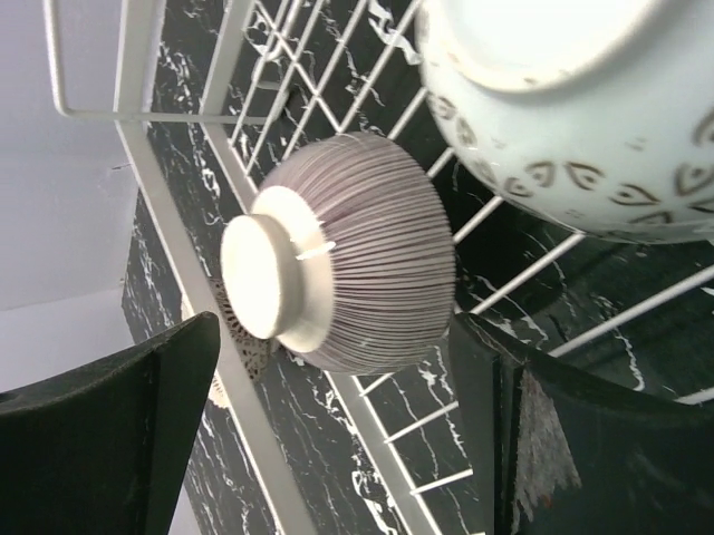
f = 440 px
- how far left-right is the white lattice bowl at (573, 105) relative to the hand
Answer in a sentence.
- Relative to the jaws, the side-to-side position of the white lattice bowl at (573, 105) is 47 millimeters right.
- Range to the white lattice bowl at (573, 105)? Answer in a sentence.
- The z-distance from the camera to the white lattice bowl at (573, 105) is 78 millimeters.
